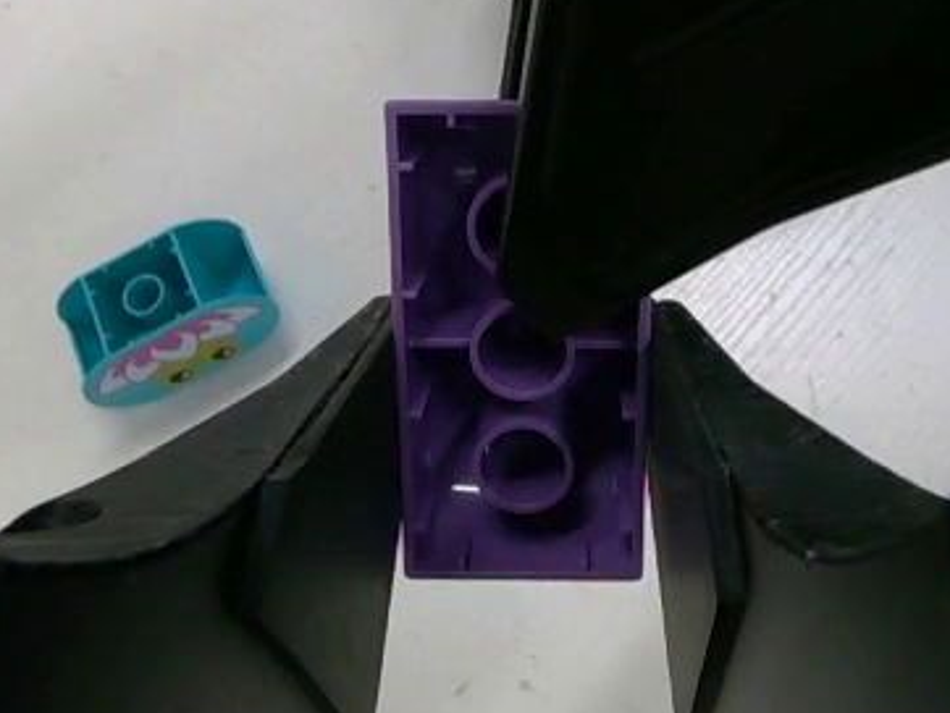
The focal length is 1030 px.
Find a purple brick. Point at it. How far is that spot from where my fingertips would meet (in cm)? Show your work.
Where the fingertips would meet: at (523, 320), depth ≈ 14.9 cm
Purple brick: at (518, 418), depth ≈ 13.1 cm
Ahead = object depth − fingertip depth = 13.1 − 14.9 = -1.8 cm
Right of the fingertips ≈ 0.0 cm
Down from the fingertips ≈ 1.0 cm
Straight-line distance = √(ahead² + right² + down²) = √((-1.8)² + 0.0² + 1.0²) = 2.1 cm
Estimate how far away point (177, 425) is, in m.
0.331
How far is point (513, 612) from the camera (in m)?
0.295
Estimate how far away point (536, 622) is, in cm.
29.3
